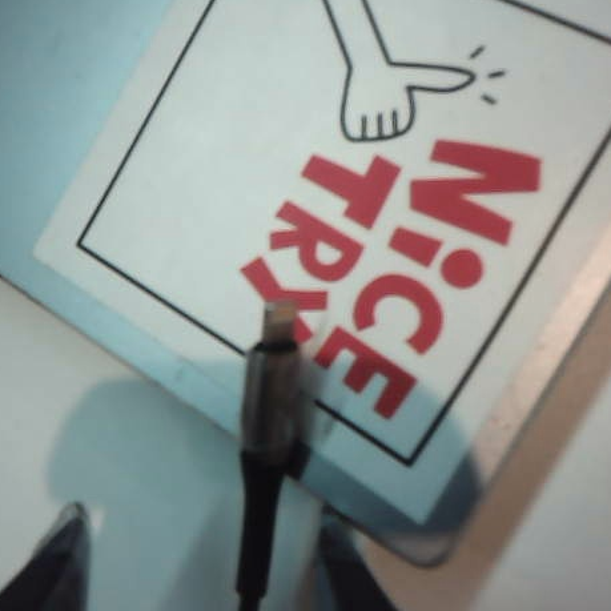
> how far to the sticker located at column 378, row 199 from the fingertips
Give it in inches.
2.5 inches
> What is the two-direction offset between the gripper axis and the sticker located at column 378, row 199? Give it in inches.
right by 1.2 inches, up by 1.7 inches
